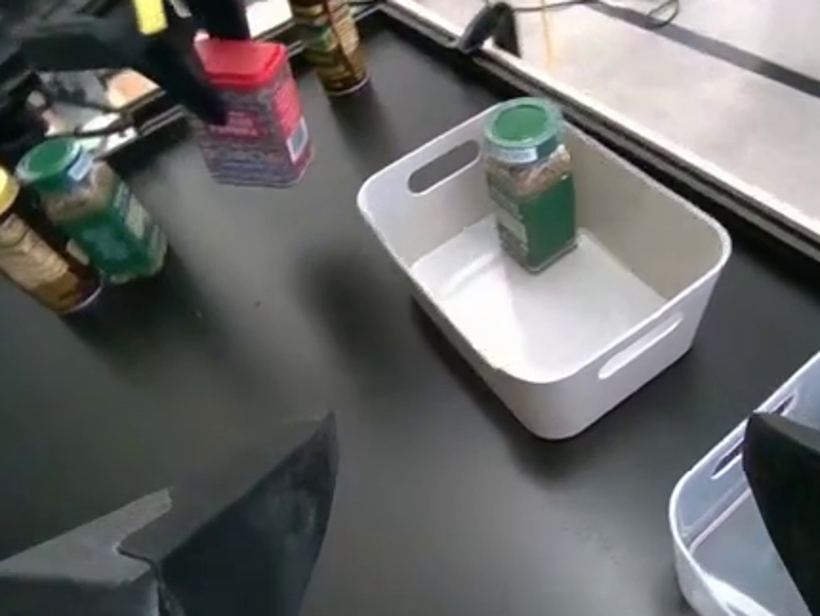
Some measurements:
If we keep only the pixel columns to the right of the red lid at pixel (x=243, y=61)'s center, is the green-lidded jar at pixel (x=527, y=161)'s center kept? -> Yes
Suppose the photo is turned upside down. Does the red lid end up nearer the bottom than the green-lidded jar? -> Yes
Would moving the red lid rightward in the camera view bring it horizontally closer to the green-lidded jar? -> Yes
Which image direction, right or left, takes a centred tool away from the white bin at pixel (x=565, y=334)? -> Left
